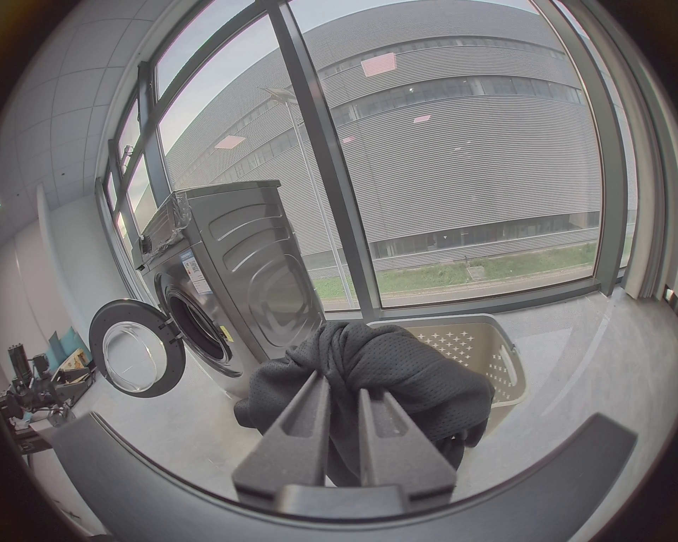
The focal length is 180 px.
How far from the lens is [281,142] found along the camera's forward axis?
767 mm

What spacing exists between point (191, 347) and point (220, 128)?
120.3 cm

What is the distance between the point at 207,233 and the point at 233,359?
1.351ft

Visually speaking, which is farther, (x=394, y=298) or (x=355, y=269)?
(x=394, y=298)

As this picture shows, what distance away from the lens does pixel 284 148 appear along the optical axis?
77.8 cm

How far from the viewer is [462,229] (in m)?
0.724

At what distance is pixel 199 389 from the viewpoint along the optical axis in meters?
0.810

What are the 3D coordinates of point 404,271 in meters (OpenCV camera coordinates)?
(0.327, 0.005, 0.904)

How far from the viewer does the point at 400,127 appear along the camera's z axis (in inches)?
23.87

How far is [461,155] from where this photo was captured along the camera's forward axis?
58.8 centimetres

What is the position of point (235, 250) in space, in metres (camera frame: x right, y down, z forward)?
(-0.264, -0.050, 0.425)

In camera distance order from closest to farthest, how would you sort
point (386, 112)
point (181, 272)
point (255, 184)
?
point (181, 272) → point (255, 184) → point (386, 112)

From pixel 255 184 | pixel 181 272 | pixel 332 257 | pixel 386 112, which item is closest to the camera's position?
pixel 181 272

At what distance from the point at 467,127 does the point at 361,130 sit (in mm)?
444

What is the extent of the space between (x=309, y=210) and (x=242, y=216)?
471 millimetres

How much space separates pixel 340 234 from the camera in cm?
77.2

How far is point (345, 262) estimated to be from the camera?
3.159ft

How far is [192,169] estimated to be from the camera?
994mm

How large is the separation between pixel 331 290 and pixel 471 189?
87.5 cm

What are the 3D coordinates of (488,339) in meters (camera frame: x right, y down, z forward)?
(0.385, 0.181, 0.377)

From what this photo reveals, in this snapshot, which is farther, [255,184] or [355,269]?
[355,269]

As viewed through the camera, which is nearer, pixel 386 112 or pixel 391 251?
pixel 386 112

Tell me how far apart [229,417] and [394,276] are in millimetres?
1084
